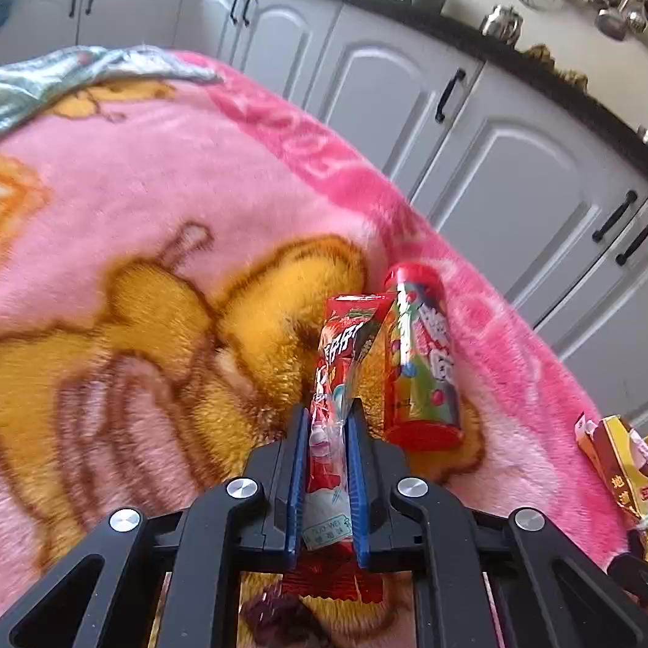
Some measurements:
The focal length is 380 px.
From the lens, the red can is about 13.5 cm away.
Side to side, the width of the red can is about 2.9 cm.
